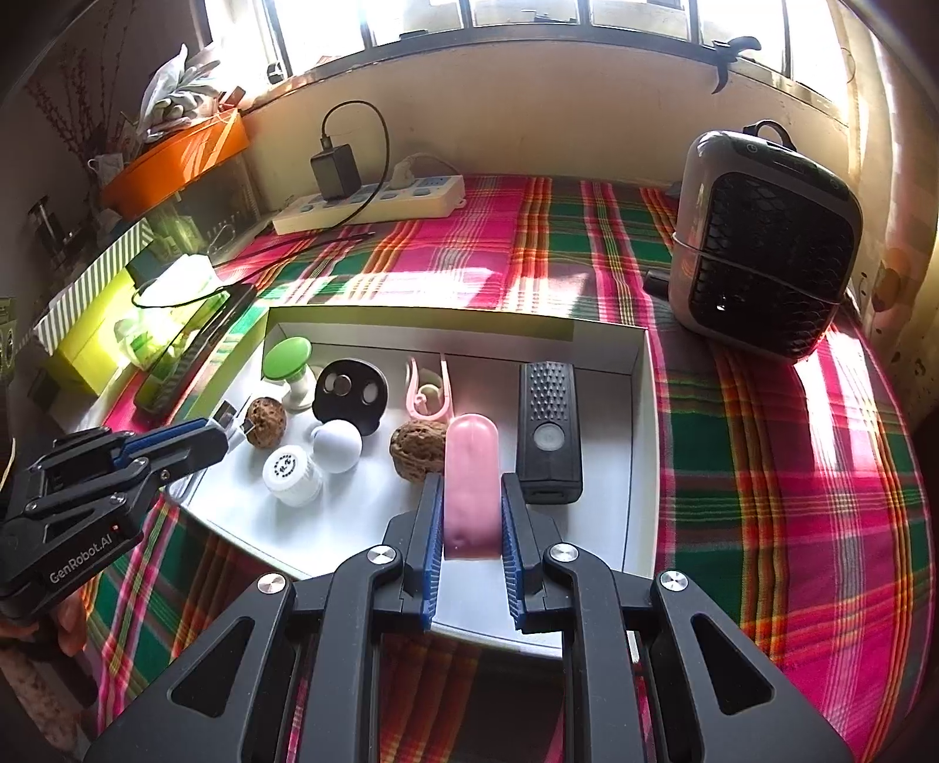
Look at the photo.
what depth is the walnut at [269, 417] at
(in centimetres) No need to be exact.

17 cm

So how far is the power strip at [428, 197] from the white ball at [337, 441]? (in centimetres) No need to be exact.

29 cm

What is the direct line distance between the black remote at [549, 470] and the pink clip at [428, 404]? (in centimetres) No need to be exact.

7 cm

